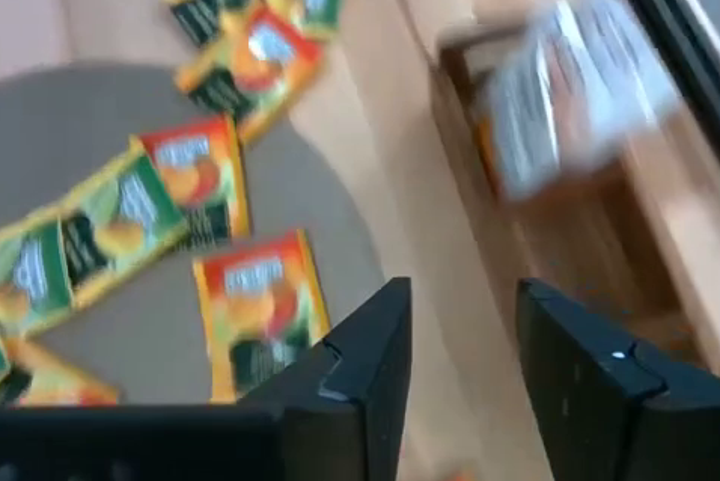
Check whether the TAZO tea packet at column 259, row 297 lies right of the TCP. no
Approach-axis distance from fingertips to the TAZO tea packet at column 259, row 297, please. Approximately 5.4 inches.
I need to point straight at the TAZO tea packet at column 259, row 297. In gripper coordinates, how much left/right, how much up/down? 4.0 inches to the left, then 3.0 inches down.
